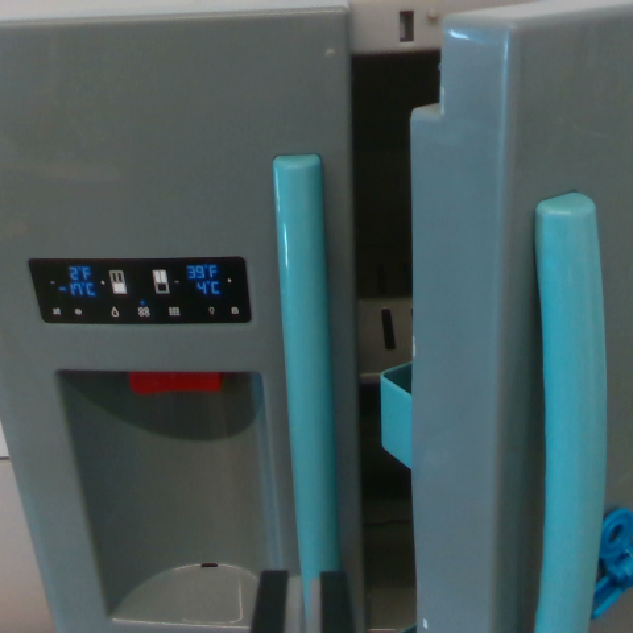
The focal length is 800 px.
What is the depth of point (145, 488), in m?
0.40
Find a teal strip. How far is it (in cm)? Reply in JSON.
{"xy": [566, 218], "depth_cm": 23.3}
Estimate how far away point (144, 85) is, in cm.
29.2
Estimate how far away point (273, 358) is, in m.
0.34
